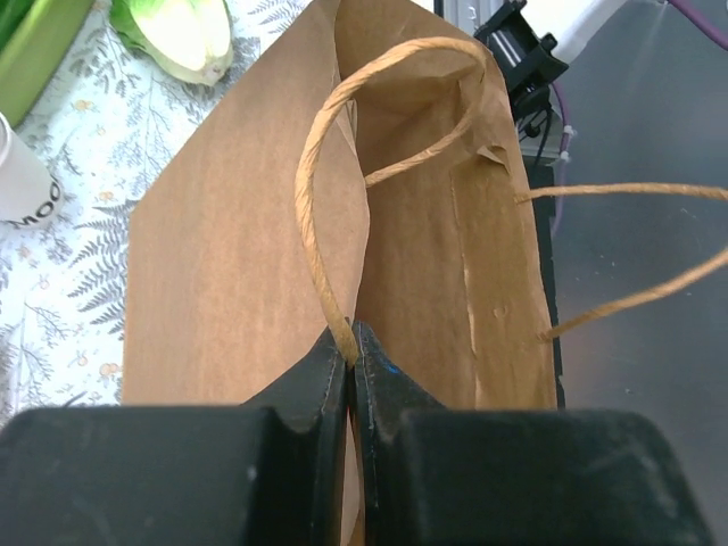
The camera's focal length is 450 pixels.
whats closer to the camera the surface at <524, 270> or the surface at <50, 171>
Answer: The surface at <524, 270>.
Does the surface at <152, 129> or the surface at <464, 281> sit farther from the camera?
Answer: The surface at <152, 129>.
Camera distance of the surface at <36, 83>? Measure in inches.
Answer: 18.6 inches.
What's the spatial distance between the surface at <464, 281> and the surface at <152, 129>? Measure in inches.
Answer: 16.8 inches.
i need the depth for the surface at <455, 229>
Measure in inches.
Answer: 9.2 inches.
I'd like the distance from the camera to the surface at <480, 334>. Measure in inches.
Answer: 8.1 inches.
